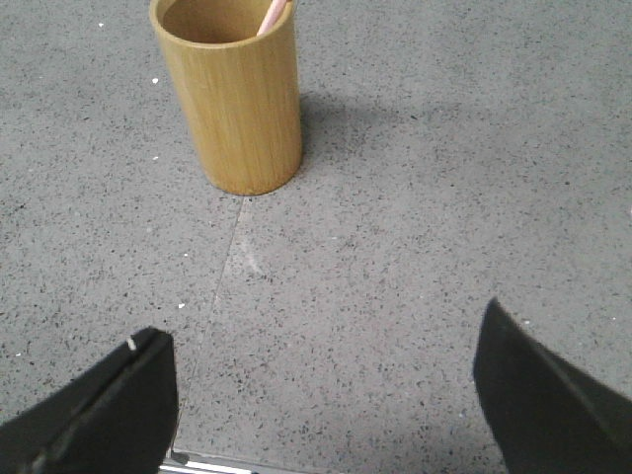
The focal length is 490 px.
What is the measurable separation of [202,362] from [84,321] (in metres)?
0.086

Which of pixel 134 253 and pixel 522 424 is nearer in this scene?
pixel 522 424

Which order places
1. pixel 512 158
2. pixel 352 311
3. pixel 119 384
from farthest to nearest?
pixel 512 158 > pixel 352 311 > pixel 119 384

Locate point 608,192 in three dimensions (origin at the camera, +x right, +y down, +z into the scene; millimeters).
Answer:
(215, -24, 357)

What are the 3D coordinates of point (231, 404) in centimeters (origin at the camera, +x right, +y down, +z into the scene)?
(-4.8, 10.5, 28.6)

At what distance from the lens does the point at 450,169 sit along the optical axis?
1.228 ft

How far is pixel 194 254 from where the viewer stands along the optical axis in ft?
1.123

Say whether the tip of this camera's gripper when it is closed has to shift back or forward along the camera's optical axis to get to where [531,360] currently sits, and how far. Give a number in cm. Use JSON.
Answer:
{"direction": "back", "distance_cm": 2.6}

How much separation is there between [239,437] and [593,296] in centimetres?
23.6

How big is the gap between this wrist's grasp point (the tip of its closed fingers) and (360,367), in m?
0.188

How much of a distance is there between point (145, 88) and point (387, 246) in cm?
26.4

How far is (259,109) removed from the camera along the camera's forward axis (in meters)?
0.300

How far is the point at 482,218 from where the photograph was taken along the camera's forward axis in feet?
1.143

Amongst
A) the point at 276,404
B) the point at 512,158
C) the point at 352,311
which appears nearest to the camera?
the point at 276,404

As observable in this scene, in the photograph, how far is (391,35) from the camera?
0.466 m

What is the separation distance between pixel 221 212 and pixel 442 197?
0.164m

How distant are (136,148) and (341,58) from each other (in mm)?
200

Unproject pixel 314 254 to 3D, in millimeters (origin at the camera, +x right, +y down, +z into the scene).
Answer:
(1, 20, 339)

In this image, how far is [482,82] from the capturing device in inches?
16.73

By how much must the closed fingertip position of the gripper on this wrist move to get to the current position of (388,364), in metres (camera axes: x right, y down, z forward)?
(0.043, 0.052, 0.178)

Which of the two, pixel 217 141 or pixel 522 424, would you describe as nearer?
pixel 522 424

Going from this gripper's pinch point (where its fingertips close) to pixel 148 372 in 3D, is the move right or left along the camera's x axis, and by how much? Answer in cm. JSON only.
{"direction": "left", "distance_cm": 3.6}

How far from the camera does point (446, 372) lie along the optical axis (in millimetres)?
291

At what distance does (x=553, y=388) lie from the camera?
0.268 feet

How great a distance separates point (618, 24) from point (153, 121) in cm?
43.8

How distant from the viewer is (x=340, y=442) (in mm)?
272

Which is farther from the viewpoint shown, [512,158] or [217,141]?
[512,158]
